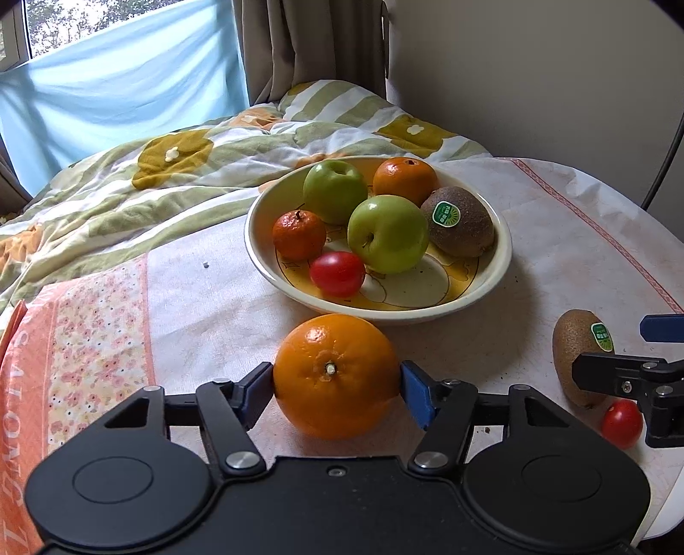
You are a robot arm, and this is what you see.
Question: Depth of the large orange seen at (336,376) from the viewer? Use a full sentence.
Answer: Relative to the camera, the large orange seen at (336,376) sits at a depth of 12.3 centimetres.

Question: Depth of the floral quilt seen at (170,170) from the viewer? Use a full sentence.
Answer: Relative to the camera, the floral quilt seen at (170,170) sits at a depth of 71.6 centimetres.

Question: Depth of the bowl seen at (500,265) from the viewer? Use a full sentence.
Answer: Relative to the camera, the bowl seen at (500,265) sits at a depth of 18.8 centimetres.

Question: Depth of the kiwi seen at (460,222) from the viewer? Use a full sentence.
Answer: Relative to the camera, the kiwi seen at (460,222) sits at a depth of 20.8 centimetres.

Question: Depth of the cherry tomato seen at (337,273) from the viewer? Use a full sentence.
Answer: Relative to the camera, the cherry tomato seen at (337,273) sits at a depth of 19.5 centimetres.

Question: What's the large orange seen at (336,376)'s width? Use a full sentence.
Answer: The real-world width of the large orange seen at (336,376) is close to 5.4 centimetres.

